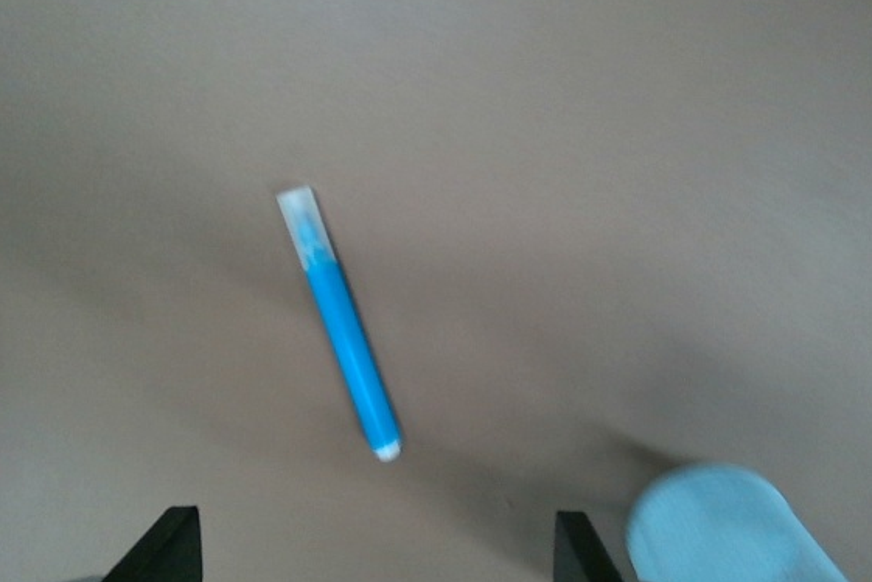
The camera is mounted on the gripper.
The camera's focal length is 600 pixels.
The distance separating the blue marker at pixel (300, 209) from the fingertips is 15cm.
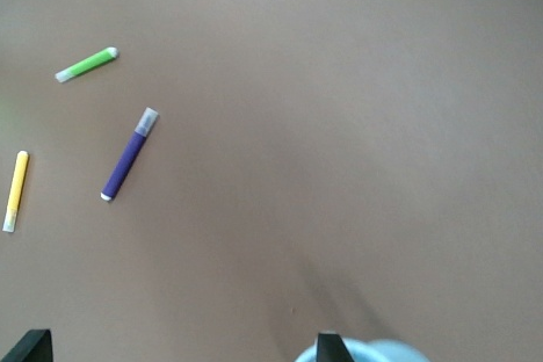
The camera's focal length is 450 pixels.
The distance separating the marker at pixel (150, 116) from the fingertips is 44cm.
